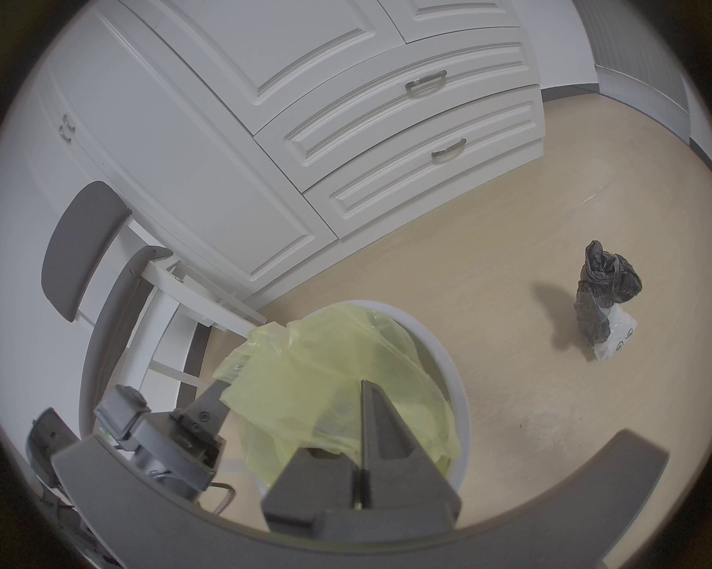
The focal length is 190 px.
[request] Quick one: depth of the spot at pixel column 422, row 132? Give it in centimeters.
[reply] 38.1
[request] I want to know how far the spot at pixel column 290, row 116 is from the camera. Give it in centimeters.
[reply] 31.9
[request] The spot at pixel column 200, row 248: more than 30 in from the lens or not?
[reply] no
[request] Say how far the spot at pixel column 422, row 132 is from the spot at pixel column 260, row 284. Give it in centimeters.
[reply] 69.5
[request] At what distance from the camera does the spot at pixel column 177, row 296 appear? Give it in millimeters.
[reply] 213
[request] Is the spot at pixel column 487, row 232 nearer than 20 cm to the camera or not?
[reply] no
